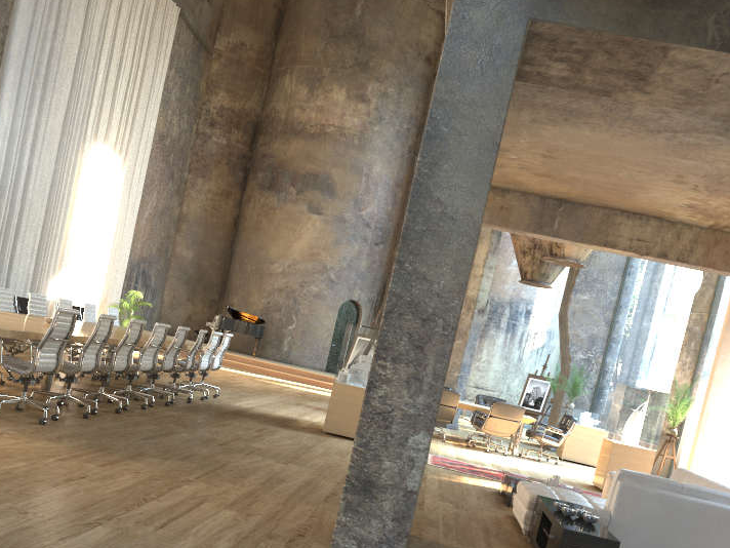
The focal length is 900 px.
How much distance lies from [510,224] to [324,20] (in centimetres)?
1634

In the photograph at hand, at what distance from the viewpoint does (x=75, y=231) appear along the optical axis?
65.4 ft

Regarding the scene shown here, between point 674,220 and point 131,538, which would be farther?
point 674,220

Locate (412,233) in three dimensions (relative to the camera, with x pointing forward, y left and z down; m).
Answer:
(5.41, -0.28, -0.23)

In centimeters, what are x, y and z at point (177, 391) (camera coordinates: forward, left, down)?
(1276, 269, 167)

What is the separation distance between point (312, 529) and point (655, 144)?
5752 millimetres

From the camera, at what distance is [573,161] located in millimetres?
10859

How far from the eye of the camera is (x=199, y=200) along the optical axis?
91.2 feet

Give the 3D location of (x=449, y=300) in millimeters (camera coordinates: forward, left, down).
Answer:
(5354, -493, 158)

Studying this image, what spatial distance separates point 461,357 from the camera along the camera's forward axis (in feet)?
62.1

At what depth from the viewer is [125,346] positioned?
9560 millimetres

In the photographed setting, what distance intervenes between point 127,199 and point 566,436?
41.4 ft

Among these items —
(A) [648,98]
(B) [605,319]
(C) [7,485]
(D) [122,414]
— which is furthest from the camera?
(B) [605,319]

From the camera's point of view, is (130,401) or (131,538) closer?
(131,538)

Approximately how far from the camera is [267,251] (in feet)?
89.3

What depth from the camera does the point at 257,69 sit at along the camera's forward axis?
28.9m

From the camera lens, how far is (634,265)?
27.7 meters

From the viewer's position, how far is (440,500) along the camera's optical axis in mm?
8346

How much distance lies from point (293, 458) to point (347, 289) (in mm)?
18261

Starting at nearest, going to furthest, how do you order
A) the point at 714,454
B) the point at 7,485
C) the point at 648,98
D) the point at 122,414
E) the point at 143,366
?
the point at 7,485, the point at 648,98, the point at 122,414, the point at 143,366, the point at 714,454

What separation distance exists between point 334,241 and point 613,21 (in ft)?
71.2

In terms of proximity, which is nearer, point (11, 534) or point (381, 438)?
point (11, 534)

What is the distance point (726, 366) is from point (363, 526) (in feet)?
29.4
